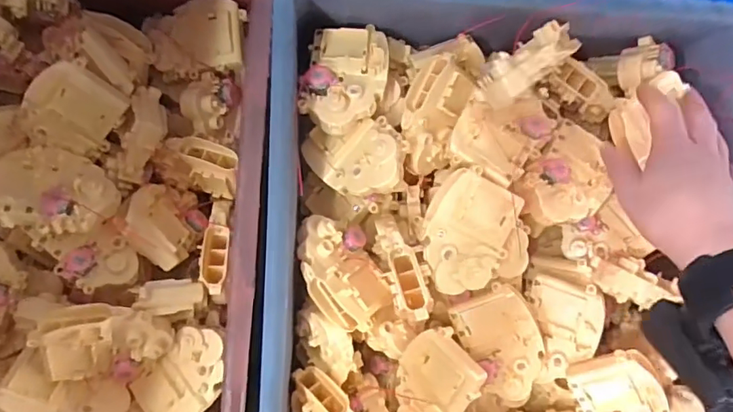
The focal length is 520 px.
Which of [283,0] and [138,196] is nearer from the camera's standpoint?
[283,0]

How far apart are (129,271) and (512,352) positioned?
1.118 ft

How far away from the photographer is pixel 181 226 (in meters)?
0.48

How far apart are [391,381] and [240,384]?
0.524 feet

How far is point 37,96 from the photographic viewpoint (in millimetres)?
438

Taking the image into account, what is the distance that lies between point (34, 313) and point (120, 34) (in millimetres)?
253

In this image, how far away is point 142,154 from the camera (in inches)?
17.90

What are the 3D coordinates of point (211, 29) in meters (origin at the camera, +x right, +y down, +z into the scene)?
(-0.148, -0.168, 0.498)

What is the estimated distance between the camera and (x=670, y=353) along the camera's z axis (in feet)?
1.07

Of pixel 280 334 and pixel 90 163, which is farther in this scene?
pixel 90 163

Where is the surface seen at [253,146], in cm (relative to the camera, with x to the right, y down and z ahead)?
(-8.5, -4.4, 39.1)

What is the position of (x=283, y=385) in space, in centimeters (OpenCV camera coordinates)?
(-6.4, 13.8, 40.3)

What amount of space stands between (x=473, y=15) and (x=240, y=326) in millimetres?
312

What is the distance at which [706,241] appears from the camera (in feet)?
0.98

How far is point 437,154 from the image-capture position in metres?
0.47

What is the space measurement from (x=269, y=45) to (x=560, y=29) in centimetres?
23.0

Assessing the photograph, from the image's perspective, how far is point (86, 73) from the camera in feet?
1.43

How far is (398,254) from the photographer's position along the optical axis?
0.44 m

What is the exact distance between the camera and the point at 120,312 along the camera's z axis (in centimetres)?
41.8

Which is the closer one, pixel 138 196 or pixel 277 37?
pixel 277 37

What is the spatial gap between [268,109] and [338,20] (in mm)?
124
